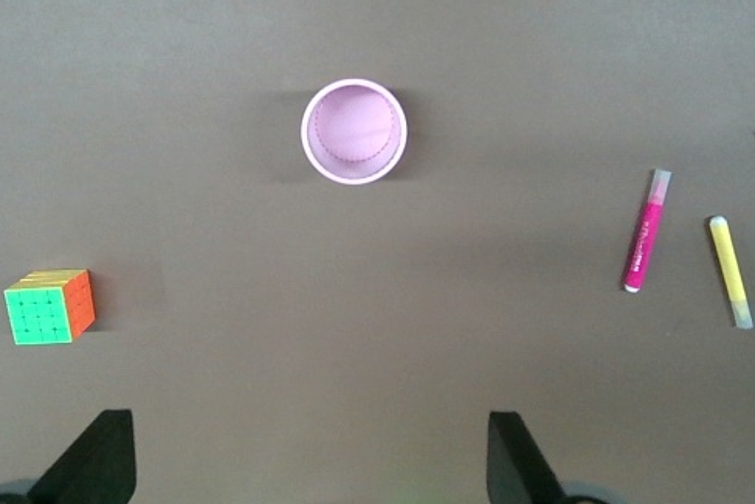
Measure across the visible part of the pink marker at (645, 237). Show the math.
Real size ~ 12.9 cm
Edges: (631, 290), (664, 171)
Apparent size = sqrt((664 - 631)**2 + (290 - 171)**2) = 123 px
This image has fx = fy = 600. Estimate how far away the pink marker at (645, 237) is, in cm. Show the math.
Distance = focal length * real size / apparent size = 600 * 12.9 / 123 = 62.9 cm
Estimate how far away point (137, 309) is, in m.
0.65
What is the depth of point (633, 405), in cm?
67.4
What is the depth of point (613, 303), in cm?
64.8
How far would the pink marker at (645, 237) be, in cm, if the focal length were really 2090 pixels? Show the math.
Distance = focal length * real size / apparent size = 2090 * 12.9 / 123 = 219.2 cm
